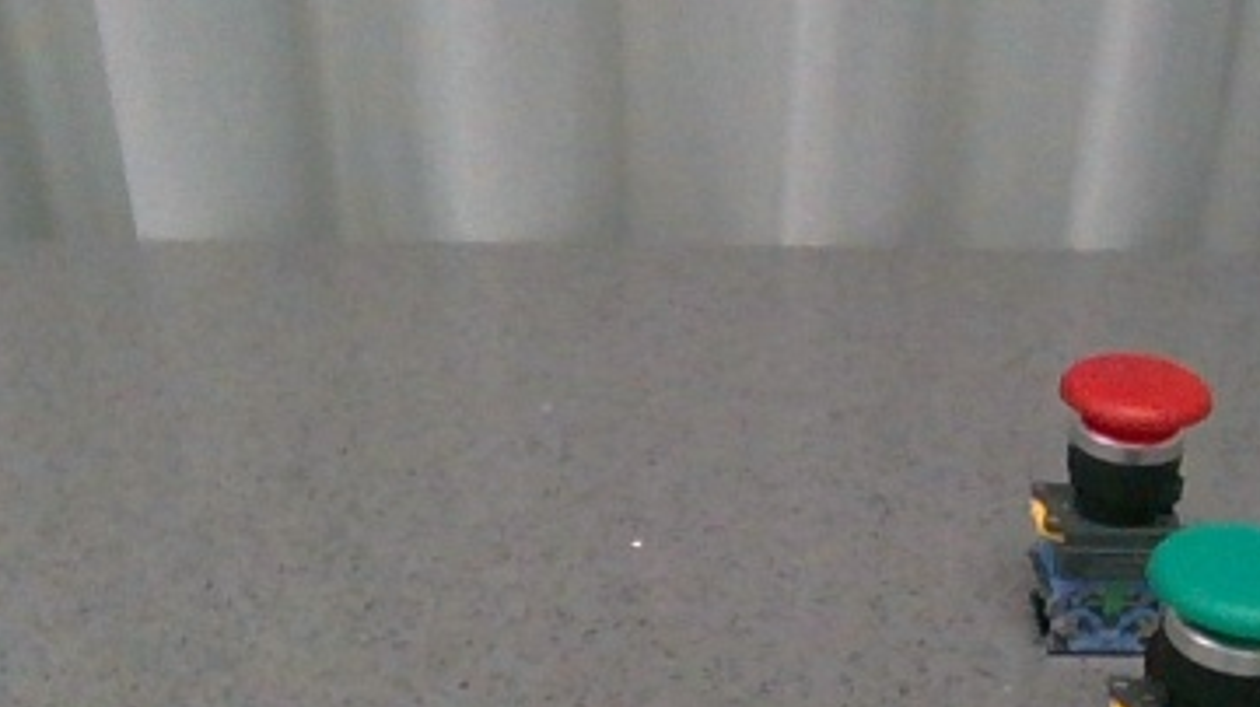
What's the z-distance of the red-capped switch at (x=1132, y=397) from the camera?
Its depth is about 0.349 m.
How wide does the red-capped switch at (x=1132, y=397) measure?
I'd put it at 0.036 m.
